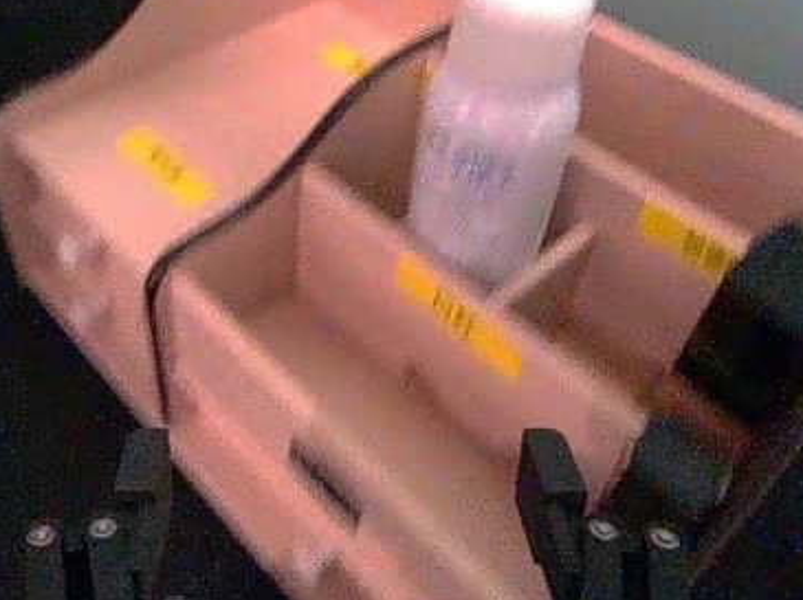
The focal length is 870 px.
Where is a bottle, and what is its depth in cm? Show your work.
Position in the image: (502, 100)
Edge pixels: (430, 90), (573, 134)
Size in the image = sqrt((573 - 430)^2 + (134 - 90)^2) = 150 px
Actual size ≈ 4.2 cm
Depth = focal length * actual size / size in the image = 870 * 4.2 / 150 = 24.4 cm
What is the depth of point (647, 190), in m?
0.27
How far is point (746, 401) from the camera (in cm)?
22.0
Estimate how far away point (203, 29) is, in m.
0.39
